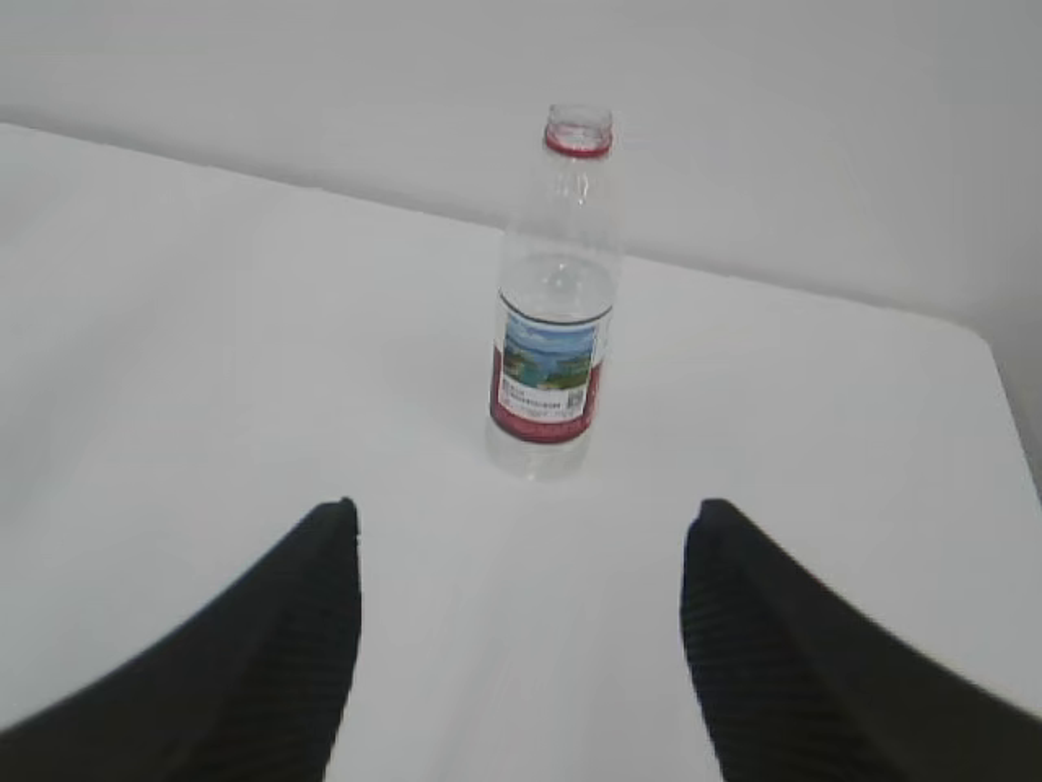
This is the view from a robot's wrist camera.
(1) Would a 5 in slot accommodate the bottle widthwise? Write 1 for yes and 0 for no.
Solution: 1
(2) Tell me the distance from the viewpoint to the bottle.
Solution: From the viewpoint of this photo, the bottle is 15.3 in away.
